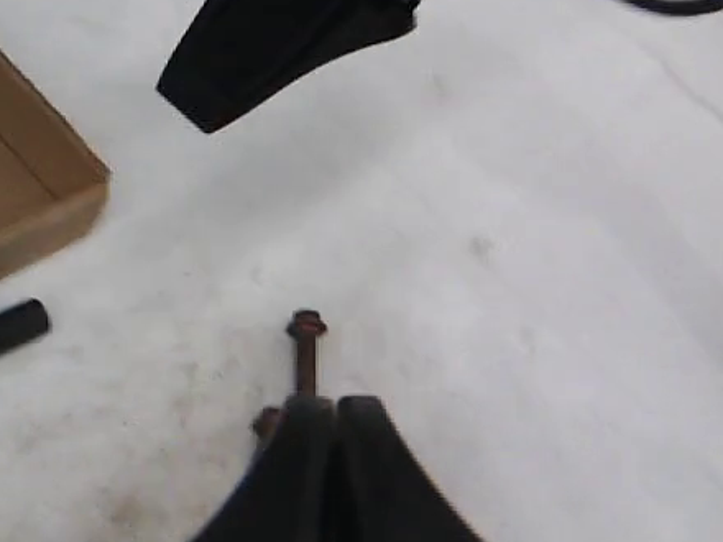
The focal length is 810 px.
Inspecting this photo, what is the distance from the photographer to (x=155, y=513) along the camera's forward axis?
33.0 centimetres

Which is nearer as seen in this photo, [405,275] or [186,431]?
[186,431]

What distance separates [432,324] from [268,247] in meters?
0.099

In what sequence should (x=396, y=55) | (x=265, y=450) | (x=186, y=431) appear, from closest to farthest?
(x=265, y=450)
(x=186, y=431)
(x=396, y=55)

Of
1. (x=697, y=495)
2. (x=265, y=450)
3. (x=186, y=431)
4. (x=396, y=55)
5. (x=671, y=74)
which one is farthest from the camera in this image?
(x=671, y=74)

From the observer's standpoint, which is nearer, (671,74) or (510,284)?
(510,284)

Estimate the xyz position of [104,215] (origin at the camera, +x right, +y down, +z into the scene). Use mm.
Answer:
(-129, -28, 401)

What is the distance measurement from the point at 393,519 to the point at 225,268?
0.338 metres

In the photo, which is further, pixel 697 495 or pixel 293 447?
pixel 697 495

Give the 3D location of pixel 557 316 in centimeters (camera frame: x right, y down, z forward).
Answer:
(11.6, 2.6, 49.1)

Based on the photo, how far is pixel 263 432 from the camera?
361mm

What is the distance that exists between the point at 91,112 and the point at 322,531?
39.2 centimetres

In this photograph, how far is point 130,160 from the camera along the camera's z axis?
0.428m

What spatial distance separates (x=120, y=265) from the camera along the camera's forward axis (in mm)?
389

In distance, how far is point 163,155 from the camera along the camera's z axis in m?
0.439

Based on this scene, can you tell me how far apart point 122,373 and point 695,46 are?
56.6 cm

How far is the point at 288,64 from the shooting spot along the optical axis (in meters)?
0.216

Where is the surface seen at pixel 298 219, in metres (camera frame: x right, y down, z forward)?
(-0.036, -0.029, 0.452)

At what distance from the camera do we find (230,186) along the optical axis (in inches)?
17.58

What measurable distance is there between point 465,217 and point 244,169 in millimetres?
144

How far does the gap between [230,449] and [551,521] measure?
0.531 feet

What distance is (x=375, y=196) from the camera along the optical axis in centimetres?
48.8

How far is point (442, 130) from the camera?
0.551 metres
